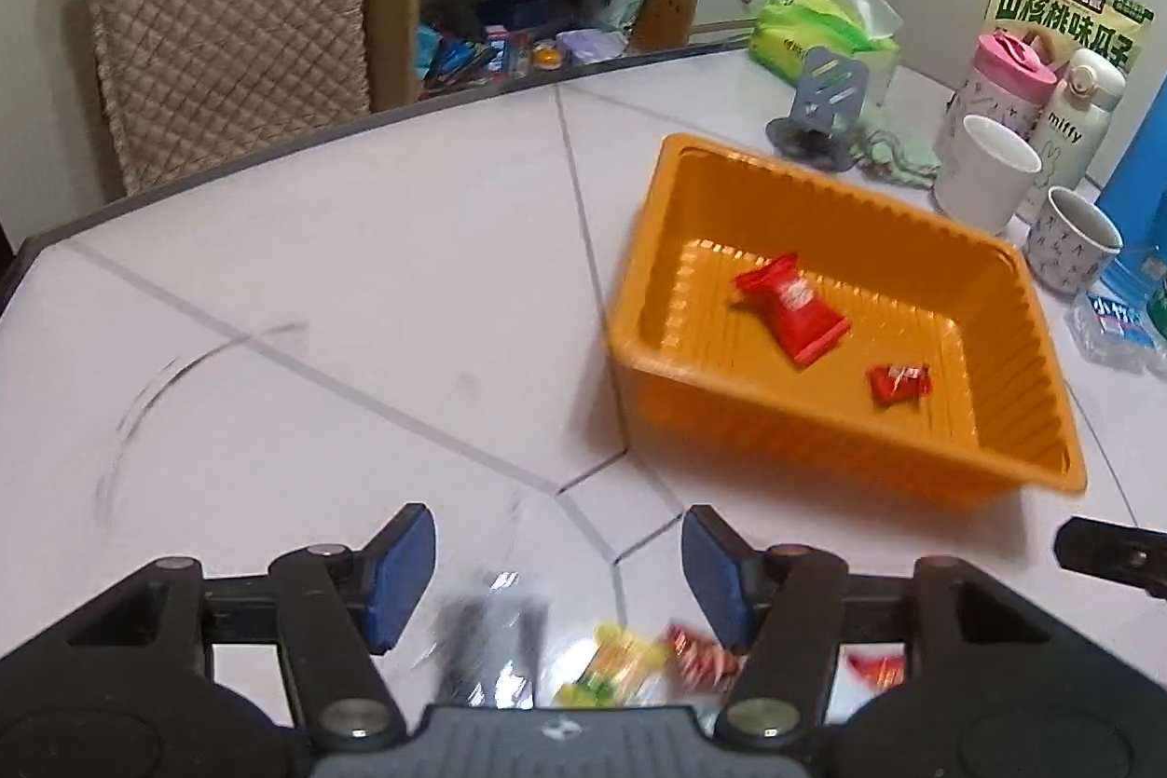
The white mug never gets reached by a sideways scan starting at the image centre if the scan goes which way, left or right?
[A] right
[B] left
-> B
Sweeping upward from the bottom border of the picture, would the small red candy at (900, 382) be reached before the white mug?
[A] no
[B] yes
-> B
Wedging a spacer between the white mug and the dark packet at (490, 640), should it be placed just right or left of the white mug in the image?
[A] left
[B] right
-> A
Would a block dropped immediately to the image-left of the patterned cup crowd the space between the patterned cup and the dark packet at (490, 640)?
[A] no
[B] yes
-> B
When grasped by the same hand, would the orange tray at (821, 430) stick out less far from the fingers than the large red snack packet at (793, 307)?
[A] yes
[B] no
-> B
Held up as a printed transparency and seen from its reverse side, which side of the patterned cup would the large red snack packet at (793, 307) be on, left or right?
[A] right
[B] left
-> A
